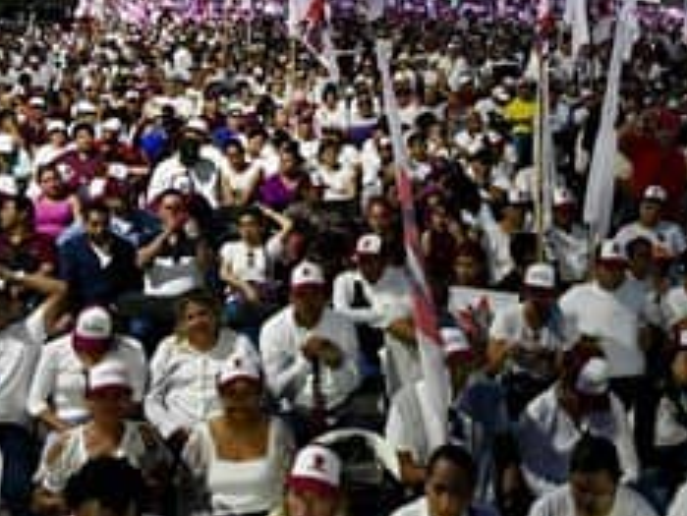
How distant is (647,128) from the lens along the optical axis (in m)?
12.3

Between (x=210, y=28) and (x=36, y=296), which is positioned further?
(x=210, y=28)

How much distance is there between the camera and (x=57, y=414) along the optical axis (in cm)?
626

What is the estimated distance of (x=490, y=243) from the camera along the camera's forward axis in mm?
9180

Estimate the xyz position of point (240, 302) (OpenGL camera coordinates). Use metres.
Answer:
(-0.70, -0.29, -8.20)

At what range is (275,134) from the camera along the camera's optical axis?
40.4 feet

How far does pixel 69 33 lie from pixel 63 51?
268 inches

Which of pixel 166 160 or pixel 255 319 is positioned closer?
pixel 255 319

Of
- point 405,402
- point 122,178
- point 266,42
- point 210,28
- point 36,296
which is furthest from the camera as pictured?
point 210,28

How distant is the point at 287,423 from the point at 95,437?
107cm

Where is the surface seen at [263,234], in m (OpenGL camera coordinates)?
(-0.59, 0.19, -8.85)

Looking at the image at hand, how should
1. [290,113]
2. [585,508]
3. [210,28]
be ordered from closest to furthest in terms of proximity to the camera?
[585,508], [290,113], [210,28]

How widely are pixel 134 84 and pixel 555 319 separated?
1348 centimetres

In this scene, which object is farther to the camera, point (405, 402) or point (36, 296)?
point (36, 296)

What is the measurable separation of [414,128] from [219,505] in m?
8.60

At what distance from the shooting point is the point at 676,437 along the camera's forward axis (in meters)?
6.15

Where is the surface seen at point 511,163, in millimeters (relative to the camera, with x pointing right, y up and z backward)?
(1805, 1009, -12156)

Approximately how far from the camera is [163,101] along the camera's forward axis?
1637 cm

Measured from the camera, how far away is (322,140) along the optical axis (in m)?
12.7

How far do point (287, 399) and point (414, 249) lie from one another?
211 centimetres

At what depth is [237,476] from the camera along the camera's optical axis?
5.26 metres

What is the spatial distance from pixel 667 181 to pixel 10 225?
5.59 metres

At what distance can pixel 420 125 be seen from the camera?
44.0 ft
